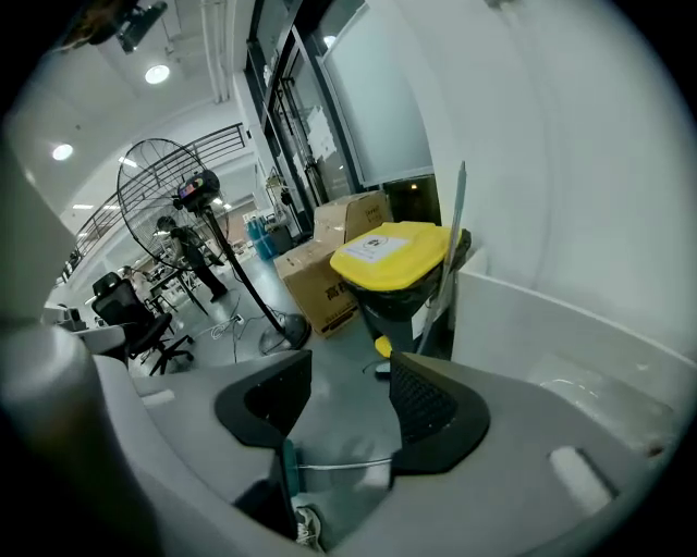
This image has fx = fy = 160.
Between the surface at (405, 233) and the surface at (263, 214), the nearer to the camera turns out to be the surface at (405, 233).
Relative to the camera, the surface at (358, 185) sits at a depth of 1.26 m.
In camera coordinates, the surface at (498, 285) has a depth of 0.29 m.
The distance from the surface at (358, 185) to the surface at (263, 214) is 2.58 m.
